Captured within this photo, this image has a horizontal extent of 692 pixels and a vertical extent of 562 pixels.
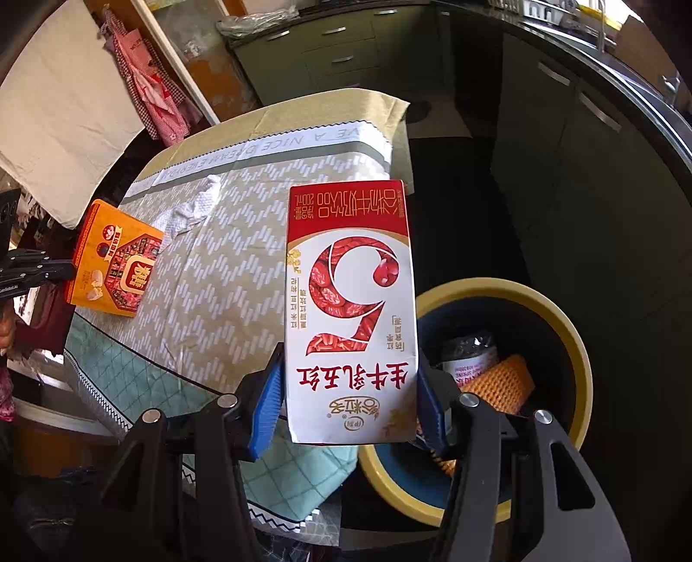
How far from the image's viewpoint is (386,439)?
91 millimetres

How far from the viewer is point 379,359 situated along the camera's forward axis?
0.321 feet

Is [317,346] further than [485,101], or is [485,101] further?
[485,101]

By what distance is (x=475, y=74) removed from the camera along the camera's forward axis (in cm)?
78.4

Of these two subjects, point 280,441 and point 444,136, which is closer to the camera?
point 280,441

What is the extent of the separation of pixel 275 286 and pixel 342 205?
0.137 m

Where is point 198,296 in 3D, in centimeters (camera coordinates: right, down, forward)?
(-15.1, 1.1, 24.8)

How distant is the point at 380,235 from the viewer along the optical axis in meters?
0.106

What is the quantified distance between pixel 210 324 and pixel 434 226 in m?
0.942

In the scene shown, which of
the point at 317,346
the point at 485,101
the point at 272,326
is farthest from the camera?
the point at 485,101

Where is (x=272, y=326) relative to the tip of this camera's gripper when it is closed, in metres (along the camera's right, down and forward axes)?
(-0.060, -0.003, 0.083)

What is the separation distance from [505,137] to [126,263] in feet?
3.678

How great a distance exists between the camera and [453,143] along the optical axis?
3.923 ft

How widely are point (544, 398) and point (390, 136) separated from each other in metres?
0.382

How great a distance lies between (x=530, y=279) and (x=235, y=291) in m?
0.908

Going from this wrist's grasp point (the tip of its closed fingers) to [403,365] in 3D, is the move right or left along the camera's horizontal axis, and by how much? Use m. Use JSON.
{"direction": "right", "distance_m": 0.022}

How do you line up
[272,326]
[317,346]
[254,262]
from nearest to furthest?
[317,346] < [272,326] < [254,262]

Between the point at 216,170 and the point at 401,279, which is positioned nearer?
the point at 401,279

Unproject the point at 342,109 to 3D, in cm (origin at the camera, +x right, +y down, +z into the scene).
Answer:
(-0.3, -26.3, 33.5)

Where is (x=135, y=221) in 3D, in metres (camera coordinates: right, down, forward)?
(-0.258, -0.079, 0.248)

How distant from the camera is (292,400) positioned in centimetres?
9.8

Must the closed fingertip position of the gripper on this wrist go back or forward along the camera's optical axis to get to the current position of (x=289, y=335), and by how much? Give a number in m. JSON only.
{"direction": "back", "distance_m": 0.027}

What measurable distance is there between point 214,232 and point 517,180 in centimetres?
93.5

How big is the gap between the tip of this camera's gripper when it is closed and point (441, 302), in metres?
0.141

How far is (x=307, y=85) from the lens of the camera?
143.5 cm

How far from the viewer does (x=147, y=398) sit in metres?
0.212

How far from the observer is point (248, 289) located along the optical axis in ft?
0.768
